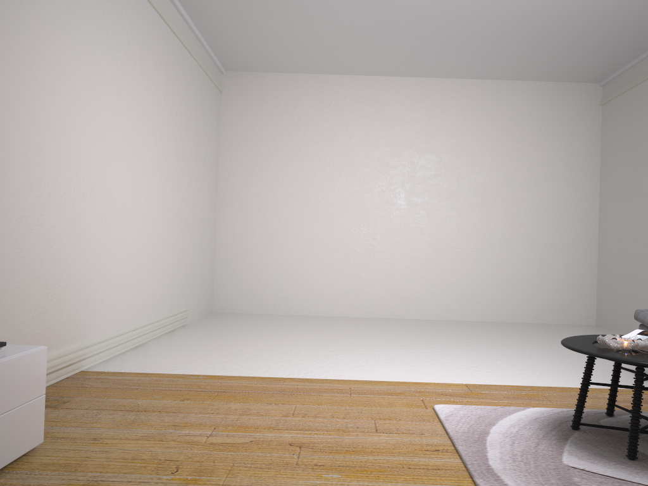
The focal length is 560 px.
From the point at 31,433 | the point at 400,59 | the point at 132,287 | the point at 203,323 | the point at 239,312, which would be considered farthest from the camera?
the point at 239,312

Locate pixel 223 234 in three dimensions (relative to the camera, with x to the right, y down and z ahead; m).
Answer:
(-1.63, -0.12, 7.44)

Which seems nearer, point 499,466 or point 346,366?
point 499,466

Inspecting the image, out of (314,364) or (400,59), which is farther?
(400,59)

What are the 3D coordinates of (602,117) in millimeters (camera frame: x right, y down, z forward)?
(3392, -1671, 7420)

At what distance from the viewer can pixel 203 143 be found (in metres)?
6.66

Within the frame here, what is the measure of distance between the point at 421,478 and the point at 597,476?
696 mm

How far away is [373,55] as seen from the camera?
6.69m

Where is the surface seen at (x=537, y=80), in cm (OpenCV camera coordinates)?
(253, -216, 741)

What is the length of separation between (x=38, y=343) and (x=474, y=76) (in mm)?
6063

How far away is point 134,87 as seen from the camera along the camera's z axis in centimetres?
450

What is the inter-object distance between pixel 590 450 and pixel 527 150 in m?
5.57

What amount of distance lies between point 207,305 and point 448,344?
10.7ft

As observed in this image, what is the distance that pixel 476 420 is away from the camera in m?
2.87

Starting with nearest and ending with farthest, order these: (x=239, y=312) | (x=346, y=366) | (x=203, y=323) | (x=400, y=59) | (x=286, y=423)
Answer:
(x=286, y=423)
(x=346, y=366)
(x=203, y=323)
(x=400, y=59)
(x=239, y=312)

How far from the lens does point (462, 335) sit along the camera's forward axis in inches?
240

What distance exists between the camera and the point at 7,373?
6.74 ft

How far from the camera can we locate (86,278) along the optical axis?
12.4ft

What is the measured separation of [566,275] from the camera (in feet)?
24.4

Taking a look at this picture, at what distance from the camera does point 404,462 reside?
229 cm

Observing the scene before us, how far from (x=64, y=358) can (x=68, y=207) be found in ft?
3.08

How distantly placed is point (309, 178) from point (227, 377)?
4159mm

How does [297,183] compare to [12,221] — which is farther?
[297,183]
